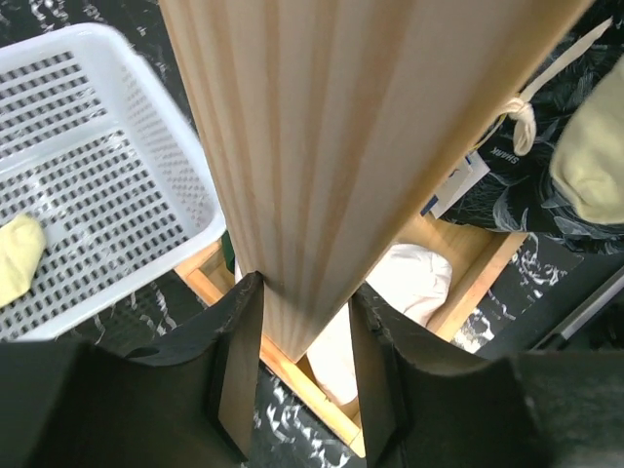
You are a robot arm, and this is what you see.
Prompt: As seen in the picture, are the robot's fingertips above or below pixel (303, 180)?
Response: below

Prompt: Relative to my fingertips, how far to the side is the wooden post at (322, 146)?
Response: 0.4 cm right

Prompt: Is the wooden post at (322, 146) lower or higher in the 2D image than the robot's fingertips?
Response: higher

